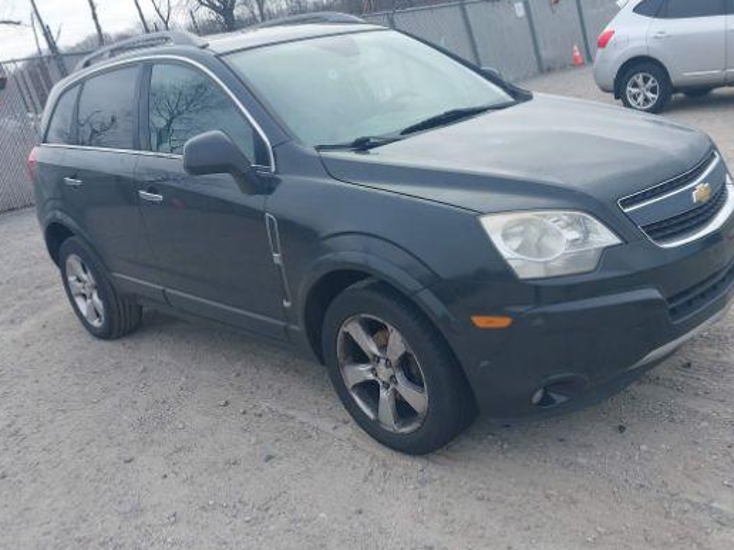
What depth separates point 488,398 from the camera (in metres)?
3.25

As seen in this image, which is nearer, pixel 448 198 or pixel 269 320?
pixel 448 198

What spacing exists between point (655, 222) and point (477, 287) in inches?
29.7

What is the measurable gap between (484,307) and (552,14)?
779 inches

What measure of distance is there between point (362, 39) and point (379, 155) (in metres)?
1.45

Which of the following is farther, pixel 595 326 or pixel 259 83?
pixel 259 83

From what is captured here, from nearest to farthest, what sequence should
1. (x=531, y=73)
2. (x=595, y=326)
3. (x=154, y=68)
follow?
(x=595, y=326), (x=154, y=68), (x=531, y=73)

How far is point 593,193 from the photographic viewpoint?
3.16m

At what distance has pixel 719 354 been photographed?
4.08 meters

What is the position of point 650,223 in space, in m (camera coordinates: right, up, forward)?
(1.09, 0.20, 3.20)

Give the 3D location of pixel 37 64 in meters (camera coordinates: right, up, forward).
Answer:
(-5.30, 3.39, 13.69)

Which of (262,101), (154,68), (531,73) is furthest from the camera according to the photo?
(531,73)

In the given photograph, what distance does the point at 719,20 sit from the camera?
10172mm

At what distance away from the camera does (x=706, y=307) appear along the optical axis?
3318 mm

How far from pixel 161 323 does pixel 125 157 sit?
5.50ft

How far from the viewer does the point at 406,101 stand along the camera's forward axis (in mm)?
4369

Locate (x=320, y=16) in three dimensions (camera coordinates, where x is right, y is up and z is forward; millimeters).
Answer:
(-296, 1663, 5409)

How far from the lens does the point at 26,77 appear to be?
13376 millimetres

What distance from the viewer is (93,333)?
6.08 metres

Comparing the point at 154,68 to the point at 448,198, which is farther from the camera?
the point at 154,68

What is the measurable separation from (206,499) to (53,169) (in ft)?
9.92

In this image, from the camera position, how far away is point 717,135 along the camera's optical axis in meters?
9.21

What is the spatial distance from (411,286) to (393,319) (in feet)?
0.65
